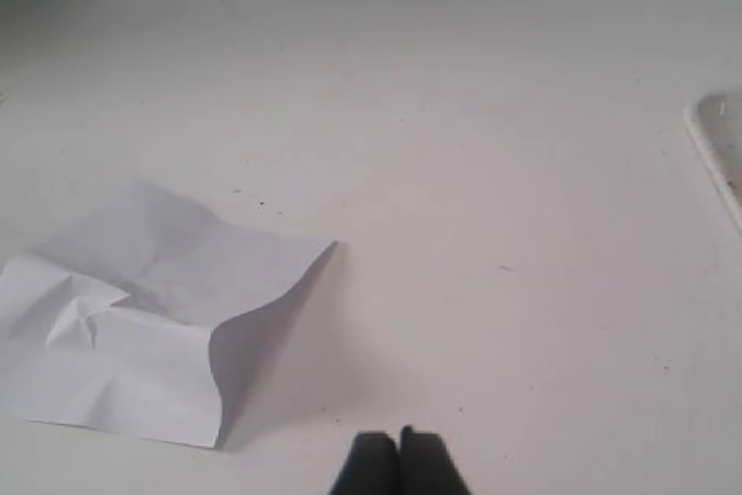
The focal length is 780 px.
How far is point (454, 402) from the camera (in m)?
0.291
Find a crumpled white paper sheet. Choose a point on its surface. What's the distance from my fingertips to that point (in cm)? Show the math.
Where the fingertips would meet: pixel (399, 489), depth ~ 12.0 cm
Crumpled white paper sheet: pixel (140, 309), depth ~ 29.4 cm
Forward = object depth - fingertip depth = 29.4 - 12.0 = 17.4 cm
Right of the fingertips ~ -9.5 cm
Down from the fingertips ~ -2.1 cm
Total distance = sqrt(forward**2 + right**2 + down**2) = sqrt(17.4**2 + (-9.5)**2 + (-2.1)**2) = 19.9 cm
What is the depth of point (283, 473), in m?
0.271
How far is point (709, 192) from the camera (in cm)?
37.9
